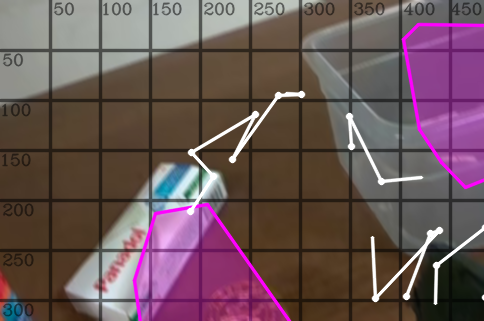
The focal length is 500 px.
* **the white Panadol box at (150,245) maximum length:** 11.9 centimeters
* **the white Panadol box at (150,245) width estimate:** 5.2 centimeters
